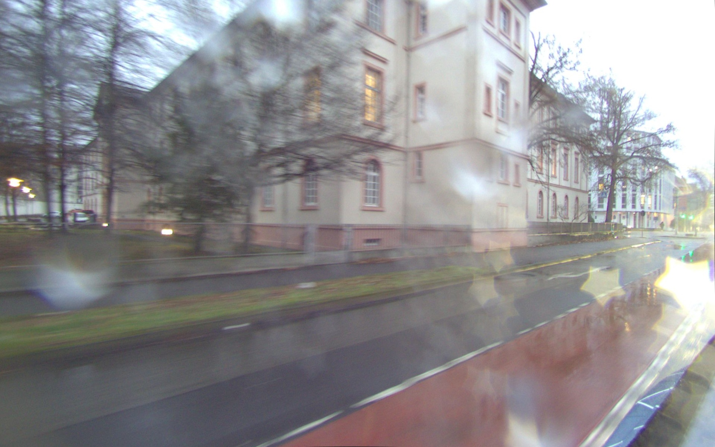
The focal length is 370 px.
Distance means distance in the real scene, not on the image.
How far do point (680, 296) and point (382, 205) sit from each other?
1142 cm

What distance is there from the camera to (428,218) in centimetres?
1760

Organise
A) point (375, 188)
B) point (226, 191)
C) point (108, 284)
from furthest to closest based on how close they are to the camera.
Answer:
point (375, 188), point (226, 191), point (108, 284)

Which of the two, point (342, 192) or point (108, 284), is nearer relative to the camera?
point (108, 284)

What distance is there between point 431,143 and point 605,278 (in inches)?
370

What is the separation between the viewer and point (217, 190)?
14.7m

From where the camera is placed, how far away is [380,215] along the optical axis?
17373mm

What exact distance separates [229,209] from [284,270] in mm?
5283

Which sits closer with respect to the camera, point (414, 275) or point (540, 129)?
point (414, 275)

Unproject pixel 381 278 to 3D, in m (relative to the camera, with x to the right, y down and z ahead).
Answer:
(0.69, 1.36, 8.84)

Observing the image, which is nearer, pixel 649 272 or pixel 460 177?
pixel 649 272

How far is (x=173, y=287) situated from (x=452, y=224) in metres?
12.3

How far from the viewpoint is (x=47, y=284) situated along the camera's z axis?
699 cm

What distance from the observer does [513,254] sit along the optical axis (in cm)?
1523

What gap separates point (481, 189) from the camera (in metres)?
16.2

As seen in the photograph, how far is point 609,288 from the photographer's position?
8594 mm

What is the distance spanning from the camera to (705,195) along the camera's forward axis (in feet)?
228

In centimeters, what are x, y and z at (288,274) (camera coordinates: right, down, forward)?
(-162, 135, 929)

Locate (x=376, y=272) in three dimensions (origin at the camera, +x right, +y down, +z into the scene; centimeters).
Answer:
(62, 132, 964)

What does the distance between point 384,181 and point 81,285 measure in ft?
41.6

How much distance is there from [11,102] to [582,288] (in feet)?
48.2

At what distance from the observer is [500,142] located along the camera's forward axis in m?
17.7

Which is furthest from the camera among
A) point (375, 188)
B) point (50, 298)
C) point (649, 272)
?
point (375, 188)
